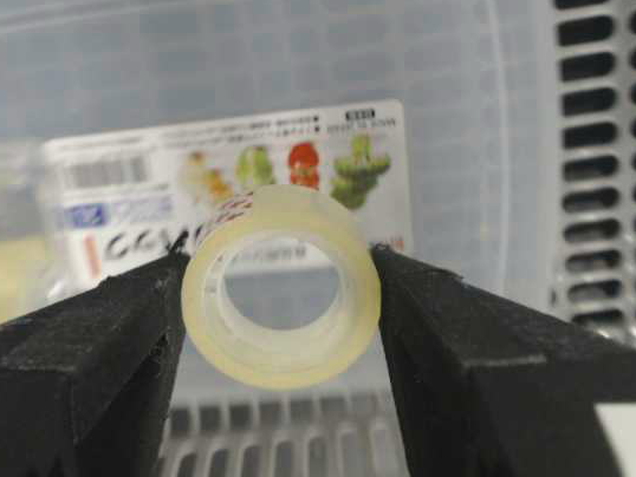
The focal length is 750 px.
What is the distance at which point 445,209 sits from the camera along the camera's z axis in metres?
0.250

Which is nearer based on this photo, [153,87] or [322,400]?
[153,87]

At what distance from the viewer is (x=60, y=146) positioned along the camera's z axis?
242 millimetres

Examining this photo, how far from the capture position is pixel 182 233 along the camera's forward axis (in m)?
0.252

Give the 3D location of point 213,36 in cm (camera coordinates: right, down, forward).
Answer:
(-3.2, -6.3, 23.1)

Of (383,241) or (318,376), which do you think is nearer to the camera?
(318,376)

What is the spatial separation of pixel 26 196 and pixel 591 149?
0.227 metres

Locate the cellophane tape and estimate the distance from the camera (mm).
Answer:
(281, 286), 260 mm

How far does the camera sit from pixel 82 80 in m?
0.235

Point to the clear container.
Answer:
(286,64)

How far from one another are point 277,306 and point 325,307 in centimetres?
1.7

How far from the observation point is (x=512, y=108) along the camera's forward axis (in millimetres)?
238

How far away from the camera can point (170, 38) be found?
23.1cm

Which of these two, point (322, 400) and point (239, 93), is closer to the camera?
point (239, 93)

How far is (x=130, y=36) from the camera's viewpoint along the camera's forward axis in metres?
0.231

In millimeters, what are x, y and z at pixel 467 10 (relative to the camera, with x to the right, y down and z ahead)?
(45, -69, 228)

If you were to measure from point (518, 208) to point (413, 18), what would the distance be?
2.80 inches

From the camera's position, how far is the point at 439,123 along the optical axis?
0.787 ft

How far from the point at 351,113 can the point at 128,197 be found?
0.258ft
